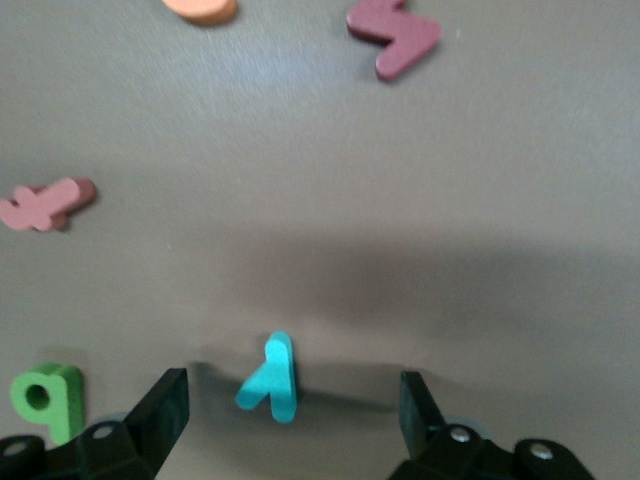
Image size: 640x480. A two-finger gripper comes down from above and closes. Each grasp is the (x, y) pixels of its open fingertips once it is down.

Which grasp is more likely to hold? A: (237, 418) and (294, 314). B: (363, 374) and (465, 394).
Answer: A

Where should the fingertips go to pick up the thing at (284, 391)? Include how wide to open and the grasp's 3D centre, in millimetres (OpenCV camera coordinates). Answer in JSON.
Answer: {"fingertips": [[216, 382], [318, 368]], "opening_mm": 42, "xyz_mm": [-22, 53, 154]}

